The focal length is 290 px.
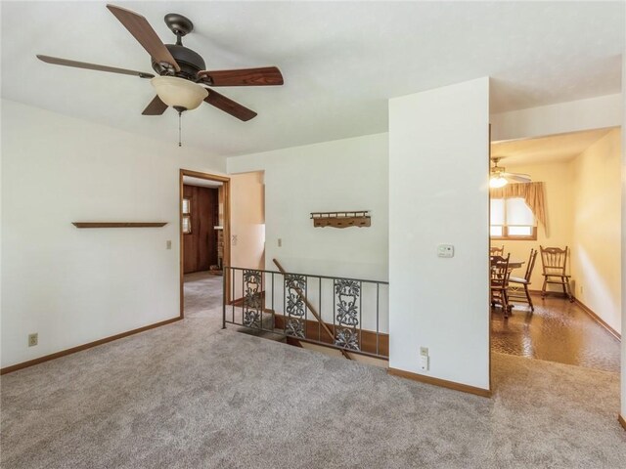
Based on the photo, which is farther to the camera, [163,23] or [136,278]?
[136,278]

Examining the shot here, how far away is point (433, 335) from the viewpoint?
2.46 m

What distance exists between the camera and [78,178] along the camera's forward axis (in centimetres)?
312

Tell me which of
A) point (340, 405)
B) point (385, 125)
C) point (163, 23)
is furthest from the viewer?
point (385, 125)

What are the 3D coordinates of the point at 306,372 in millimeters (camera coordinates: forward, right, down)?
(2688, -59, 1287)

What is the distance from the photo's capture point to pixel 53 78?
2.26 meters

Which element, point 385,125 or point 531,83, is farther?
point 385,125

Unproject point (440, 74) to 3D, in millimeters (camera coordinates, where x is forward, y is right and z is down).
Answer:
(2207, 975, -1221)

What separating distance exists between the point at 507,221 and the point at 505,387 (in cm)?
494

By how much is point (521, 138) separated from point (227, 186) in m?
4.18

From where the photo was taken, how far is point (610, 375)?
264cm

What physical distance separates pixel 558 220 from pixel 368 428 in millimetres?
6162

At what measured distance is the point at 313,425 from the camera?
1976 millimetres

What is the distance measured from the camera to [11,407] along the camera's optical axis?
7.08 ft

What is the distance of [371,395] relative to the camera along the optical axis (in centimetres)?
232

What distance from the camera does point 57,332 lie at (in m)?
2.96

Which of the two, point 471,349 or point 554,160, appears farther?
point 554,160

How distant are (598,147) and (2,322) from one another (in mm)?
7485

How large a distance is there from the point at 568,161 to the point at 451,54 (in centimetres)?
551

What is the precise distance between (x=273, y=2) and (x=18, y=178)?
2919 millimetres

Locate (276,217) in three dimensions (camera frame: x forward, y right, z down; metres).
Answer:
(4.51, -0.57, -0.27)

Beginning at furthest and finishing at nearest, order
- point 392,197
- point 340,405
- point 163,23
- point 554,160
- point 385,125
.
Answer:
point 554,160 → point 385,125 → point 392,197 → point 340,405 → point 163,23

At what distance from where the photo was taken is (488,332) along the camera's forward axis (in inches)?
89.9
